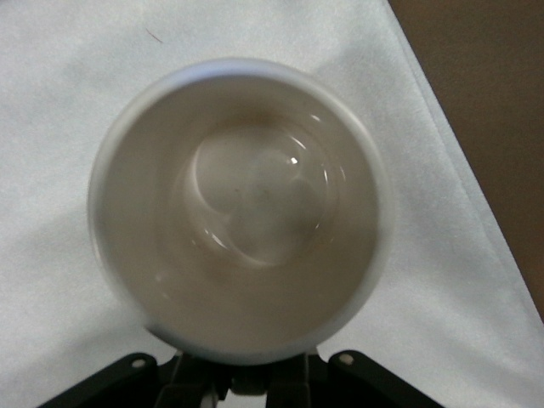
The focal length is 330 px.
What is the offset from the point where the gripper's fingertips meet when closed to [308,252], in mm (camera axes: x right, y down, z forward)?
(29, -34, 13)

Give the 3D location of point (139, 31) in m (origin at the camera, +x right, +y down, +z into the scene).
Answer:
(-0.071, -0.092, 0.172)

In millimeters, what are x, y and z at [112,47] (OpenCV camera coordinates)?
(-86, -84, 174)

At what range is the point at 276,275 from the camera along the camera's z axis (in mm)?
171

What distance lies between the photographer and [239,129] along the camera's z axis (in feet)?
0.550

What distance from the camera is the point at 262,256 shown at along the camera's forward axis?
18.1cm

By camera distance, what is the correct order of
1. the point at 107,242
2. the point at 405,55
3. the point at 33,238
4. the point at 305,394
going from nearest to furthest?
the point at 305,394 → the point at 107,242 → the point at 405,55 → the point at 33,238

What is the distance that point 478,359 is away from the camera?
0.183 metres

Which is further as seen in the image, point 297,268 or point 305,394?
point 297,268

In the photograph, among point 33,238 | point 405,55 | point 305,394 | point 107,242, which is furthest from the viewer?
point 33,238

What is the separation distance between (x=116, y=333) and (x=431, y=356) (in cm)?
18.7

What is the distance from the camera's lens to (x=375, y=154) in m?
0.165

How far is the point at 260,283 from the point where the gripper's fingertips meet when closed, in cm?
2.1

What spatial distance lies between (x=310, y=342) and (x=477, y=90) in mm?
155

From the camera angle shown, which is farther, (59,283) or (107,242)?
(59,283)

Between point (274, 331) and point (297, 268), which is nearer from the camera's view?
point (274, 331)

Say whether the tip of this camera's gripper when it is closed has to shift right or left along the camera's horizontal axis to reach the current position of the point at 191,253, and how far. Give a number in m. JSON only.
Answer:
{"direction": "left", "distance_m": 0.030}

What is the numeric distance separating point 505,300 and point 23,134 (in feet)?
0.929

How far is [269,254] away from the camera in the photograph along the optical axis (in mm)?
181

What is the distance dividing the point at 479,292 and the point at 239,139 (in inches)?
6.07

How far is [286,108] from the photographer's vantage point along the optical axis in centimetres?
15.8

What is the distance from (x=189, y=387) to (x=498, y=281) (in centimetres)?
17.0

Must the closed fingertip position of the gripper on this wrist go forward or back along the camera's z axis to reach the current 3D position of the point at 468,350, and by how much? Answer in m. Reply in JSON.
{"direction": "forward", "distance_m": 0.019}

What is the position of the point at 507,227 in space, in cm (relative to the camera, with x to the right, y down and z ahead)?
(13.0, 1.2, 18.1)

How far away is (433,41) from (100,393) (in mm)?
209

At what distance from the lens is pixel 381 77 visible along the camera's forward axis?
16.7 centimetres

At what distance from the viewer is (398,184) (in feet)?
0.573
